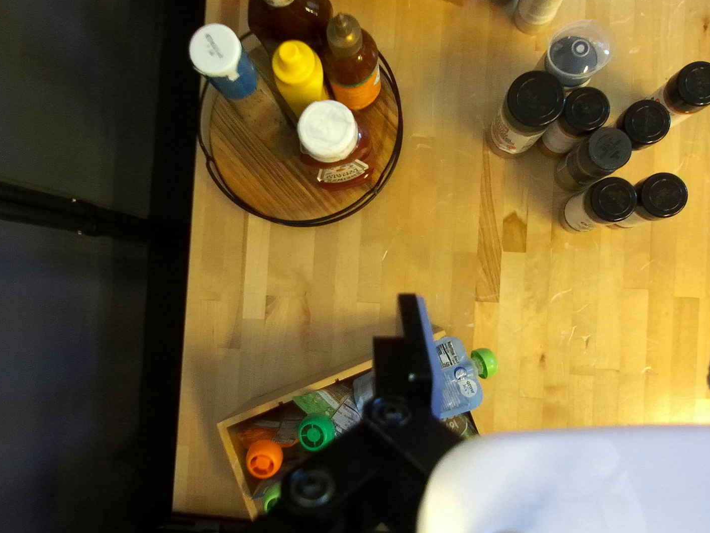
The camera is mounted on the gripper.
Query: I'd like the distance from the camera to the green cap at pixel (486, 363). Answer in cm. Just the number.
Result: 55.8
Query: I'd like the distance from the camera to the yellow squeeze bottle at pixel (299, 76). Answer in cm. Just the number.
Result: 49.5
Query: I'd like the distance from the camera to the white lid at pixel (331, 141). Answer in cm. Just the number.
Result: 47.6
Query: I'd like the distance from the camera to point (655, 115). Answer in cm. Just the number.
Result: 51.6
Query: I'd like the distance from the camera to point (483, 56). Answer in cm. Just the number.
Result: 64.3
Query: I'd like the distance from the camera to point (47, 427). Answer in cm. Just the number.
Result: 64.0
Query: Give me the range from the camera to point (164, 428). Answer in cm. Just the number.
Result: 92.1
